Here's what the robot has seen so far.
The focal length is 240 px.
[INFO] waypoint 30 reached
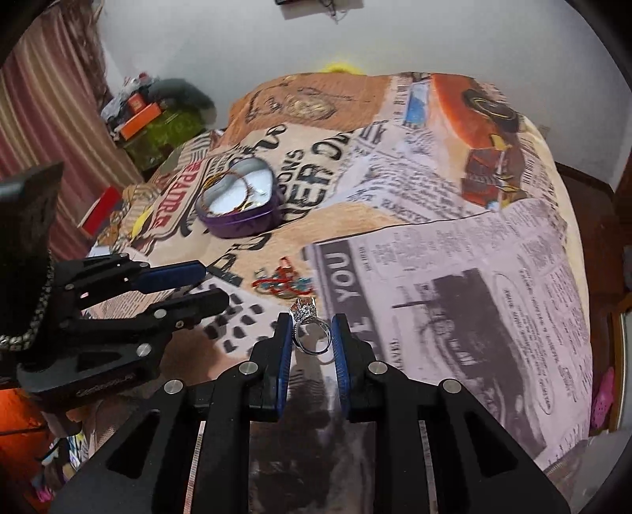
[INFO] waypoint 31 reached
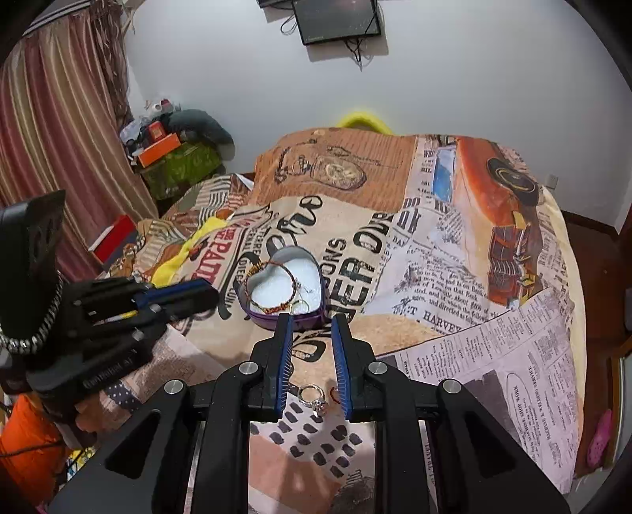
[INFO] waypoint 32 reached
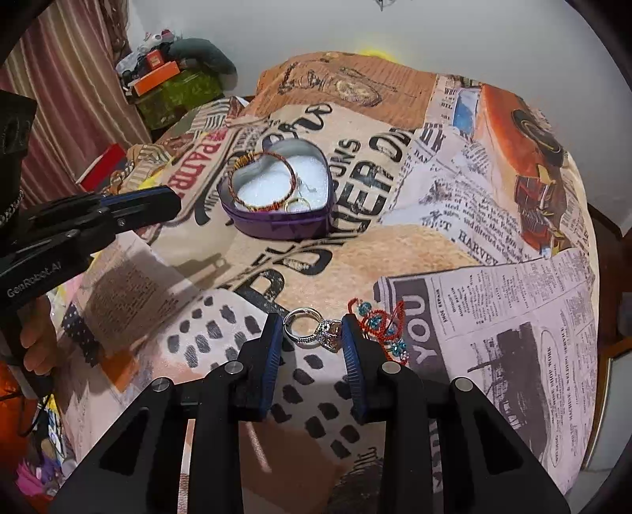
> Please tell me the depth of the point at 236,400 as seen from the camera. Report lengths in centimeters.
approximately 6.6 cm
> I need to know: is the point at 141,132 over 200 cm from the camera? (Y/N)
N
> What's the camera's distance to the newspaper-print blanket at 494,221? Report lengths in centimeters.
approximately 17.7 cm
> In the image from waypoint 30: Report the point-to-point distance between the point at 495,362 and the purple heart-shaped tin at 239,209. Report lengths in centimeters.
approximately 26.9 cm
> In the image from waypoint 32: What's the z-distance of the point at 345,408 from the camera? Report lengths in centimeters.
approximately 10.4 cm
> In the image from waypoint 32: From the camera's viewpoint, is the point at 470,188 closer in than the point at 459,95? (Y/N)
Y
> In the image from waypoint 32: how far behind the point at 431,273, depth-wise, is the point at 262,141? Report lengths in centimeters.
approximately 11.2 cm
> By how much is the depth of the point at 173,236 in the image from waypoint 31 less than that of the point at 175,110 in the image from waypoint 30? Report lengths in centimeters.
35.0 cm
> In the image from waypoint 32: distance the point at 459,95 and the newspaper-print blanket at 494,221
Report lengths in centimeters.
approximately 46.2 cm
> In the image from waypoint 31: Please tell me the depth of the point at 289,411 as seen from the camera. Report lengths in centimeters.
approximately 17.1 cm
